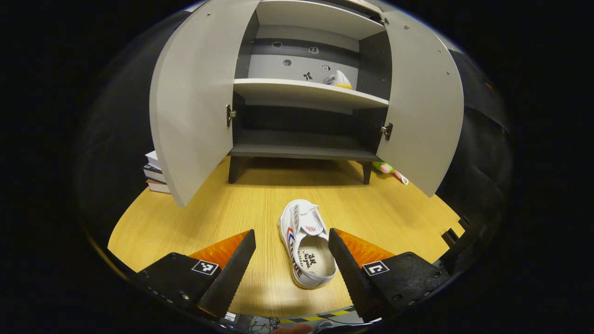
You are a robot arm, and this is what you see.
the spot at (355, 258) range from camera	8.5 cm
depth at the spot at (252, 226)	30.4 cm
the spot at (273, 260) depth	22.9 cm
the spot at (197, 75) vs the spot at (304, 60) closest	the spot at (197, 75)
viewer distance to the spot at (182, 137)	15.1 cm
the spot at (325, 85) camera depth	31.3 cm
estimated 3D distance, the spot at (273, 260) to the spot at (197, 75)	37.3 cm
